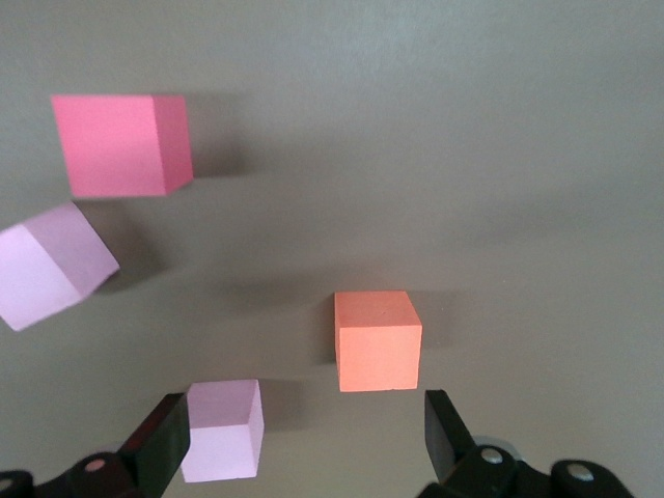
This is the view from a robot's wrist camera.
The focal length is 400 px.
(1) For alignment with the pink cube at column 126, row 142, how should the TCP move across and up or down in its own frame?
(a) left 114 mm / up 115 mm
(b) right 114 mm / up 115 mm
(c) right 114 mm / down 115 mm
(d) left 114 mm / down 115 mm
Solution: a
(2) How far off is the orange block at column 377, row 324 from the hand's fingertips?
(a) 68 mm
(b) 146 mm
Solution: b
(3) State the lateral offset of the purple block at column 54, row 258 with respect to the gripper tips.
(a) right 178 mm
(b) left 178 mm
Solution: b
